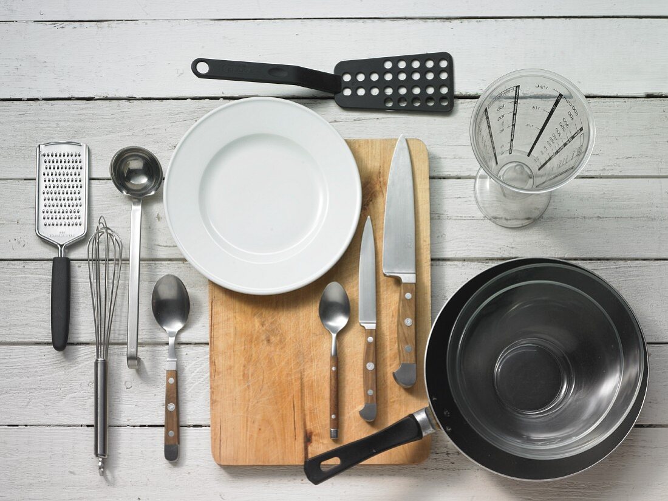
What's the z-distance of the spot at pixel (59,322) from the camera (centimeters)? Digits only.
90.0

How far off is the metal balloon whisk from whoever took this picture (centimeters)? Digits only.
91.3

How far away from the viewer does the metal spoon @ (137,186) sit (centimeters)? Digits only.
91.5

Under 40 cm from the camera, the black frying pan? (yes/no)
No

Are the camera and the black slotted spatula separated by more than 40 cm? (yes/no)
Yes

Is the kitchen utensil @ (456,419) more distant from the camera than 200 cm? (yes/no)
No

what is distance between the metal spoon @ (137,186) and the kitchen utensil @ (456,419)
Measure in centimeters. Digits only.
46.4

